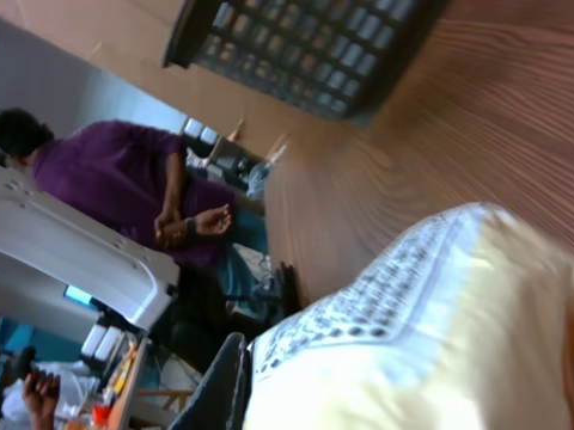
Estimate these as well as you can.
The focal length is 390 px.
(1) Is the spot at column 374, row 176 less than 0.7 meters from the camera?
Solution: Yes
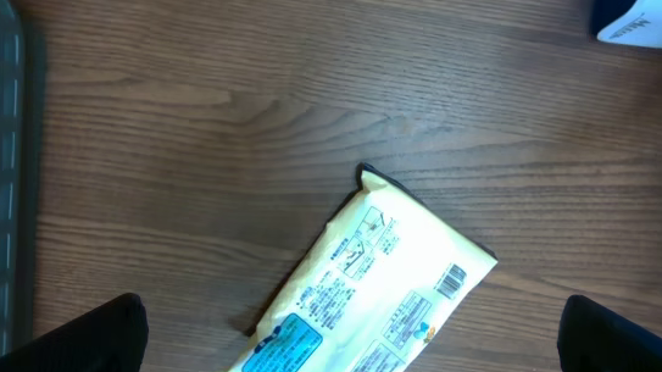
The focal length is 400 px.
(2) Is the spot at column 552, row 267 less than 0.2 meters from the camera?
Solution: No
